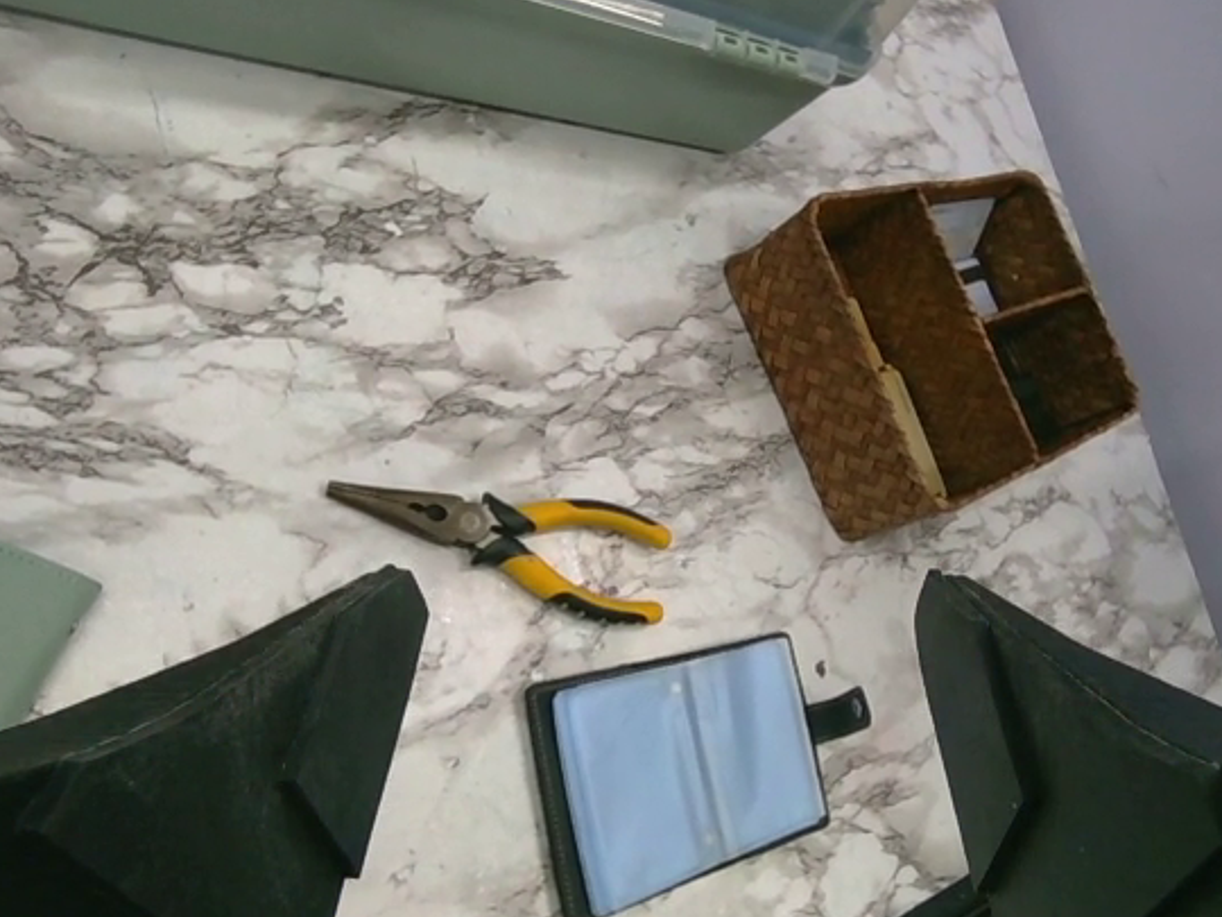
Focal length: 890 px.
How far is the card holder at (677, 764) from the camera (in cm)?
42.4
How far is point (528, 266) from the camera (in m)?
0.463
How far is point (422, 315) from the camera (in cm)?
42.0
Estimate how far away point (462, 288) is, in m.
0.437
